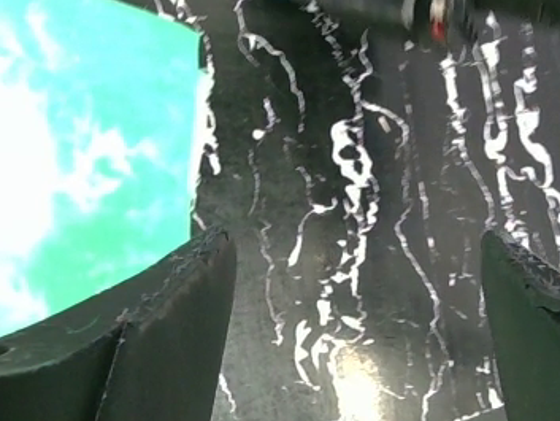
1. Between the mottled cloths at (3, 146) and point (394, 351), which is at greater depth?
Point (394, 351).
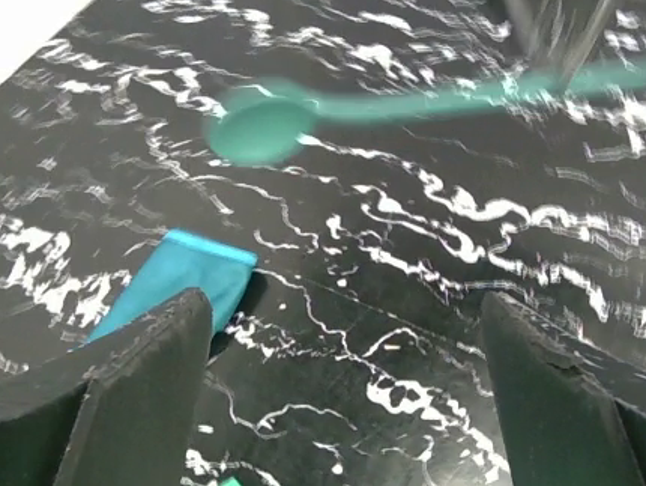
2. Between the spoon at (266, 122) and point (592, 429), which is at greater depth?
The spoon at (266, 122).
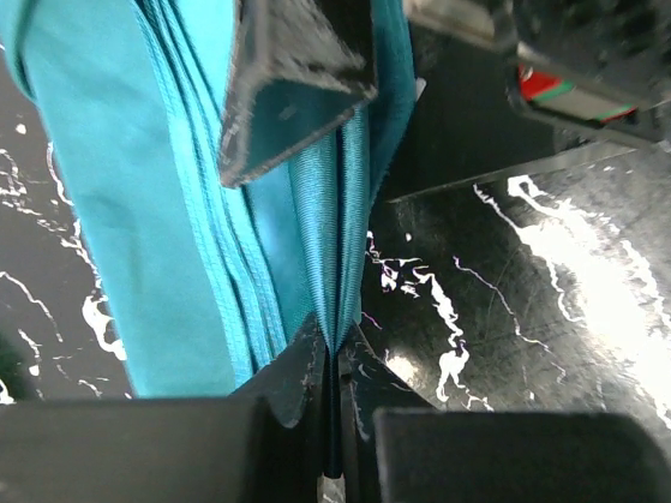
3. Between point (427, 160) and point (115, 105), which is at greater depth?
Point (115, 105).
